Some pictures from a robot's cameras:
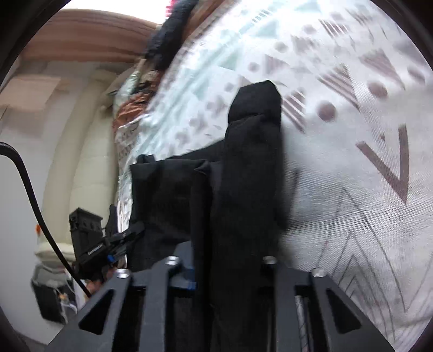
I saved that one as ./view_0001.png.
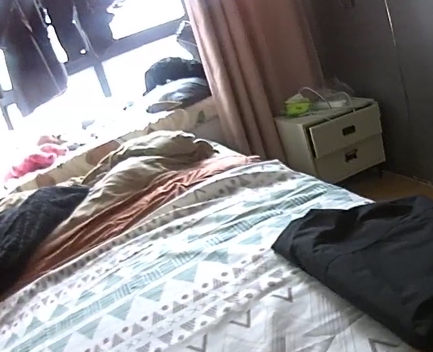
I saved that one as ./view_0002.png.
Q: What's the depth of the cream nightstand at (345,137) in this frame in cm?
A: 175.7 centimeters
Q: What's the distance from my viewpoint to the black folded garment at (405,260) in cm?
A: 50.8 centimeters
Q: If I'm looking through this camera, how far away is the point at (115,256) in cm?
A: 105.2 centimeters
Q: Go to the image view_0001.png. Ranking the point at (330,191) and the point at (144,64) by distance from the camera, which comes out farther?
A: the point at (144,64)
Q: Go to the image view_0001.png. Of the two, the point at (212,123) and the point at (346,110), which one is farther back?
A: the point at (212,123)
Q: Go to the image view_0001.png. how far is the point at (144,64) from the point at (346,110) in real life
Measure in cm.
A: 128.8 centimeters
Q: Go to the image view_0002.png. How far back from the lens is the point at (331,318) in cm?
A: 52.6 centimeters
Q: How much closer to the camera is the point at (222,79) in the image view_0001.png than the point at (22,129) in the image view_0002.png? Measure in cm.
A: 237.8 centimeters
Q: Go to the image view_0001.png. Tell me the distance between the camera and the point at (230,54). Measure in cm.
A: 20.3 centimeters
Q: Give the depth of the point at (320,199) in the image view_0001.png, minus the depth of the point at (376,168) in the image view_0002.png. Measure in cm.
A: -184.8 centimeters
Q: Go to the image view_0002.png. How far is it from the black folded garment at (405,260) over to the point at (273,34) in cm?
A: 170.0 centimeters
